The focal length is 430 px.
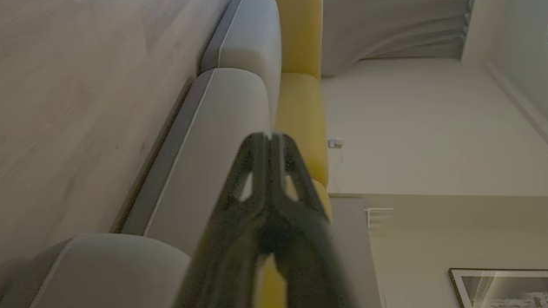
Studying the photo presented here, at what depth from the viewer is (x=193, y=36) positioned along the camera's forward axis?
6.461 feet

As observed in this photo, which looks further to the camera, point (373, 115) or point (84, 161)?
point (373, 115)

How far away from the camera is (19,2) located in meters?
0.73

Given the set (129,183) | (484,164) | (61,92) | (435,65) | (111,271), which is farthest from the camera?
(435,65)

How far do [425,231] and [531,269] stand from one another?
61.5 cm

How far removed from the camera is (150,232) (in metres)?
1.11

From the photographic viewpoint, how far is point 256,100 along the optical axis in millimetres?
1710

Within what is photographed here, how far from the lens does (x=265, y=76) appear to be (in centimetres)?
204.2

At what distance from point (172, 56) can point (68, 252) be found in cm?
107.9

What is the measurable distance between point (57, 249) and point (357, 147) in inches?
96.85

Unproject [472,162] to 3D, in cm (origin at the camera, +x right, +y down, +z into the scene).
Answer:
(133.7, 5.6, 287.7)

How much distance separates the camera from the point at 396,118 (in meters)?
3.30

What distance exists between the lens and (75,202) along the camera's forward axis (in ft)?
3.22

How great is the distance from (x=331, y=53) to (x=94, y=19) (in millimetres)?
3057

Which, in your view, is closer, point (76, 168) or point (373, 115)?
point (76, 168)

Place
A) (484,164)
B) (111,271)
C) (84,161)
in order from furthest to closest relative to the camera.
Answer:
1. (484,164)
2. (84,161)
3. (111,271)

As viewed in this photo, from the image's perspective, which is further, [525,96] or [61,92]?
[525,96]

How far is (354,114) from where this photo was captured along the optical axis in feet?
10.93

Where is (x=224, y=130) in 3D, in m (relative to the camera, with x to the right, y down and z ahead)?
(-0.173, -0.083, 1.467)

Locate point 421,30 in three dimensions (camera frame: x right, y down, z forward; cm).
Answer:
(138.2, -115.7, 385.7)

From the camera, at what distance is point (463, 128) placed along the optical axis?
3196 mm

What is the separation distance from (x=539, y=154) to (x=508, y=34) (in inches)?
56.83

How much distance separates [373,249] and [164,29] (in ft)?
6.04
